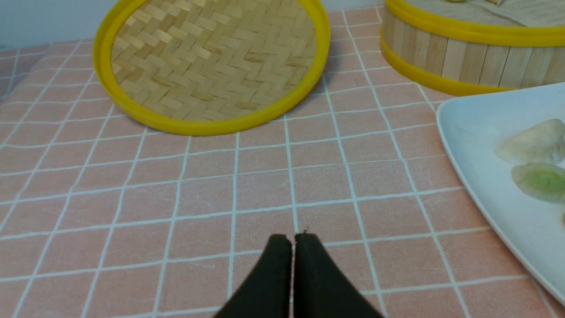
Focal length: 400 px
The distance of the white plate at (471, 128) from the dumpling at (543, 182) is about 77 mm.
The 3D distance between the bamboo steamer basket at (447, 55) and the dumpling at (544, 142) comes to 125 mm.
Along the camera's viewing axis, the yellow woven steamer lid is 455 mm out.
